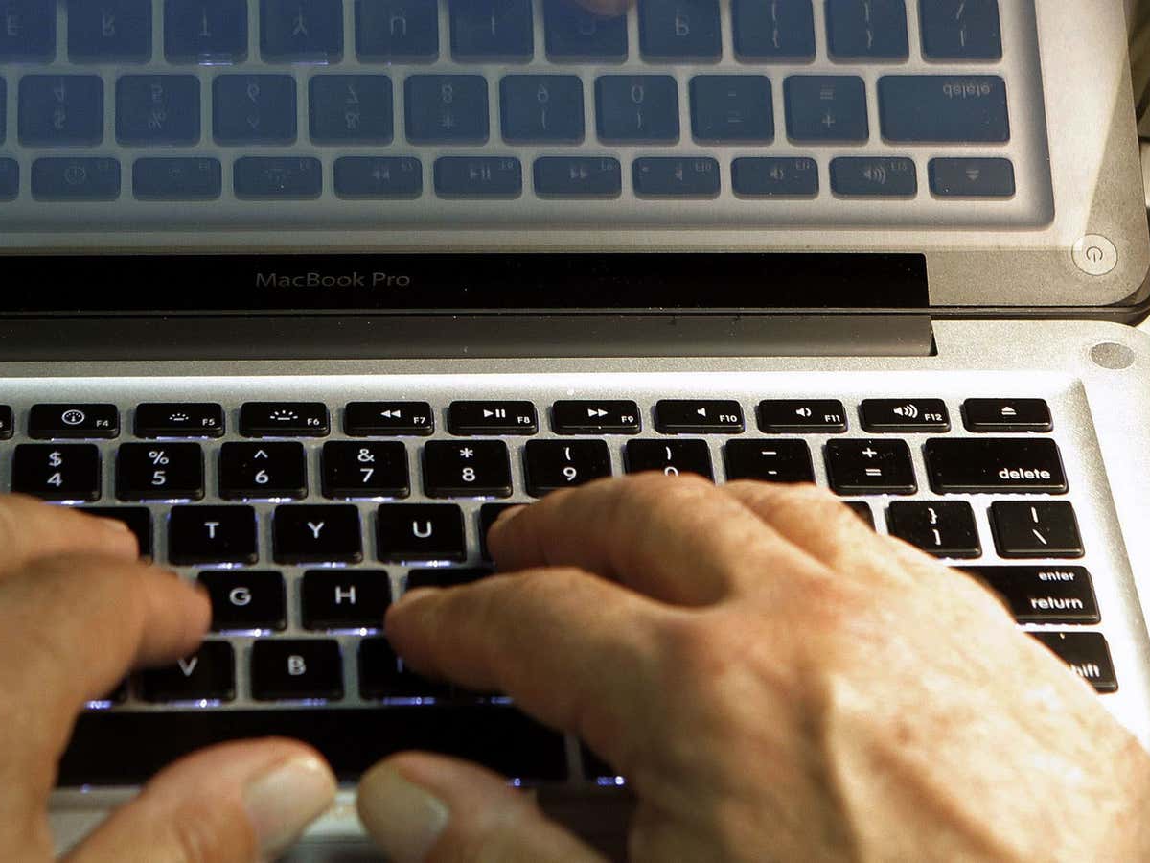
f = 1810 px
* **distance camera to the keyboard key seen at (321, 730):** 31 centimetres
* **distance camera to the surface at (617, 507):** 31 centimetres
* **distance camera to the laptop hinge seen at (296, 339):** 36 centimetres
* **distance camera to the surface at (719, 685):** 28 centimetres
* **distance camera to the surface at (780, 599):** 29 centimetres
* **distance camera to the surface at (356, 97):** 36 centimetres
